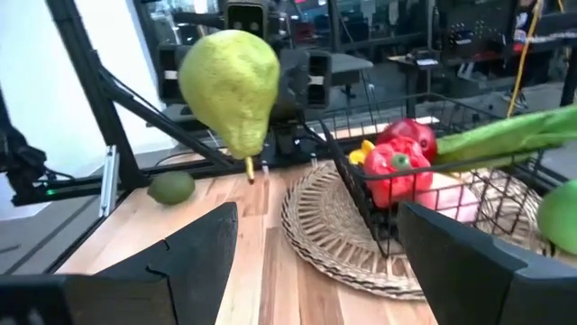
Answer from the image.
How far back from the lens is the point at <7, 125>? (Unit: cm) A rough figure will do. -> 60cm.
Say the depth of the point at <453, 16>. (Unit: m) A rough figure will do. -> Looks like 1.89m.
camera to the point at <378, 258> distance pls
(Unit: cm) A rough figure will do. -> Maybe 35cm.
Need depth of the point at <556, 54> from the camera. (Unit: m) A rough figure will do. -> The depth is 3.17m.
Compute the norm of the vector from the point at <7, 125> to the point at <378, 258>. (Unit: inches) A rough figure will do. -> Somewhere around 30in.
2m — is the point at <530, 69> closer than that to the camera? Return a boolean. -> false
